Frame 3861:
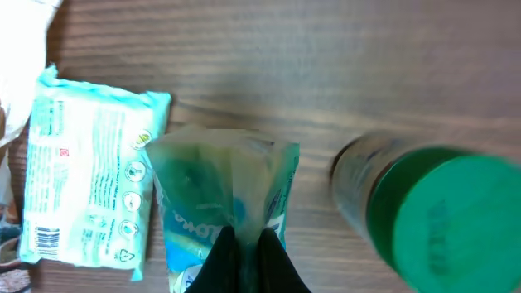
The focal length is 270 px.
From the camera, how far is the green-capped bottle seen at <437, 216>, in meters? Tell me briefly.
Roughly 0.108 m.
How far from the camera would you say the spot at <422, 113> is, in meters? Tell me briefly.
Looks like 0.188 m.
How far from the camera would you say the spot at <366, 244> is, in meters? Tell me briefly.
Maybe 0.198 m.
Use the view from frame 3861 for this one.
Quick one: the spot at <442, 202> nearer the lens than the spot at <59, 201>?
Yep.
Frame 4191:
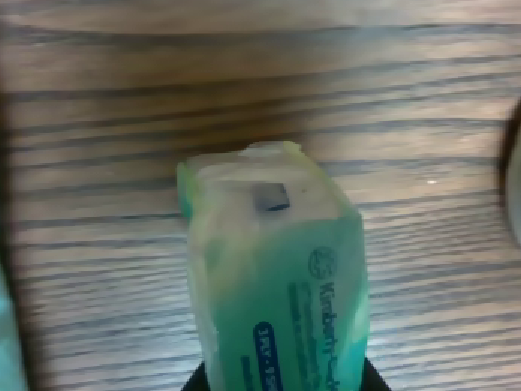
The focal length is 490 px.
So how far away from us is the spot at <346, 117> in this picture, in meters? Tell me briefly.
It's roughly 0.113 m from the lens.
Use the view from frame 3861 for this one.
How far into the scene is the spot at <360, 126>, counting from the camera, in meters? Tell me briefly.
About 0.186 m from the camera.
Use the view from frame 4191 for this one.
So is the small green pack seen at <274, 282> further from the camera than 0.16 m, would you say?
Nope.
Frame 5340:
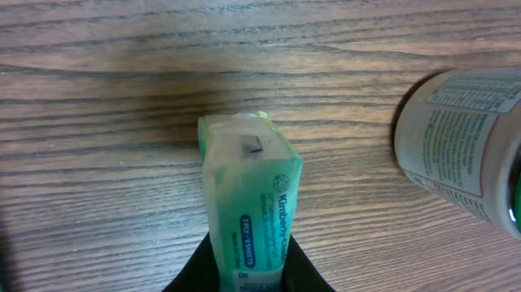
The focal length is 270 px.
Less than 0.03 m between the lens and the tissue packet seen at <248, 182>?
Nope.
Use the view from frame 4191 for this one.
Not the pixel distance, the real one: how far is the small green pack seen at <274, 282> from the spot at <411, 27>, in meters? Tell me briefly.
Straight line: 0.073 m.
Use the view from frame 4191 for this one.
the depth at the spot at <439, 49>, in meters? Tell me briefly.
The spot at <439, 49> sits about 0.109 m away.
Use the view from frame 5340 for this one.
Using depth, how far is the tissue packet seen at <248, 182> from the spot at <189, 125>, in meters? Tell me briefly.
Straight line: 0.071 m.
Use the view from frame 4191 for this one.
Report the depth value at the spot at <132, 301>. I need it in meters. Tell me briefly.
Maybe 0.126 m.
